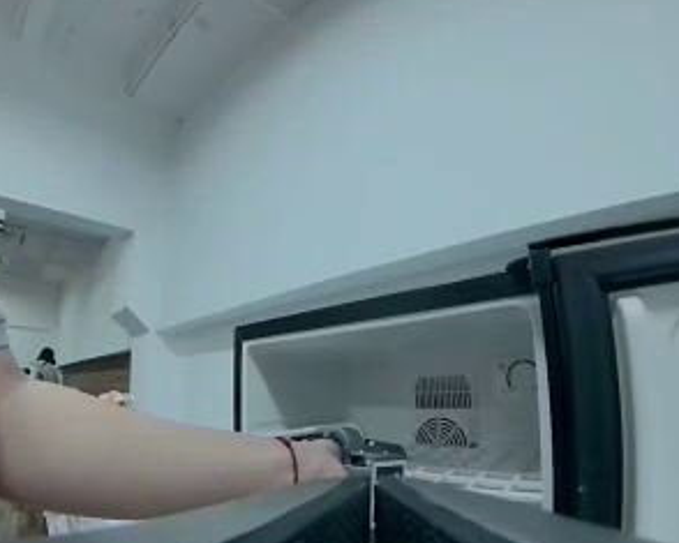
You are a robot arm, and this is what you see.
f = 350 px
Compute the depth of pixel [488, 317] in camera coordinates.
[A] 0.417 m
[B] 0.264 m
B

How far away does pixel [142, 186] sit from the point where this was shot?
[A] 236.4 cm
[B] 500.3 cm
A

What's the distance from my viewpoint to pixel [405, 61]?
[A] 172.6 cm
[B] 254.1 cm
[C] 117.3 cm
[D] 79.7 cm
C

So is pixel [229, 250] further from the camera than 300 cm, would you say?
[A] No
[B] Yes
A

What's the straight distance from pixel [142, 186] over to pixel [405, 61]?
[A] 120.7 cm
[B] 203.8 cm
B

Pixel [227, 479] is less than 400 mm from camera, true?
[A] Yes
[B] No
A

